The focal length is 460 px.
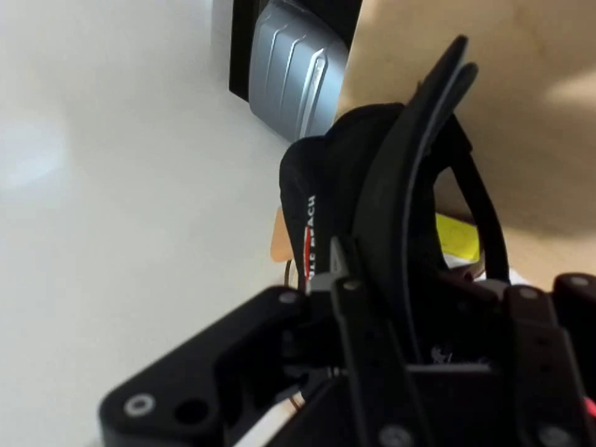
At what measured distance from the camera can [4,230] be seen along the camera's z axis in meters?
0.989

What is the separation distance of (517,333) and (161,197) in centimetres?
111.2

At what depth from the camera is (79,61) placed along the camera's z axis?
1041mm

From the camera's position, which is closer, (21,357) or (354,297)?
(354,297)

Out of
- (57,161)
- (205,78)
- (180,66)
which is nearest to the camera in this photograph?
(57,161)

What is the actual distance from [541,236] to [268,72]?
97.2cm

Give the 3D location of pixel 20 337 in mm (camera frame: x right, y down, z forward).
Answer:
(-516, 212, 835)

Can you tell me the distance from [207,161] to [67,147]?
0.350 metres

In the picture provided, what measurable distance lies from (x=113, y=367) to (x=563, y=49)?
82.6 cm

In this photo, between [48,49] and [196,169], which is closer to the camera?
[48,49]

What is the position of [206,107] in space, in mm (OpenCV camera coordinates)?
(-289, -365, 1429)

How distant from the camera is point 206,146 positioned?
1298 millimetres

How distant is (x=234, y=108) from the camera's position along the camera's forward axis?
1.448 metres

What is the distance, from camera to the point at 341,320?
0.347ft

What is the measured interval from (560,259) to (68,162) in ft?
3.735

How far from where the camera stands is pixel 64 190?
1.096 meters

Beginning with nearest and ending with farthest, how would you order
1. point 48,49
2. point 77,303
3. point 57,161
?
1. point 77,303
2. point 48,49
3. point 57,161

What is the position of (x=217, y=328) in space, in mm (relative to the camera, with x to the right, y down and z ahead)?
(-19, 25, 107)

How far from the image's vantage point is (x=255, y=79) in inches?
49.31

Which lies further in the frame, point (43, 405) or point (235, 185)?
point (235, 185)

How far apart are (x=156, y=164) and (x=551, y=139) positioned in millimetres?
1056

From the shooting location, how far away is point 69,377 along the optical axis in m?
0.802

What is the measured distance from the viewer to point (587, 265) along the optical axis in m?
0.354
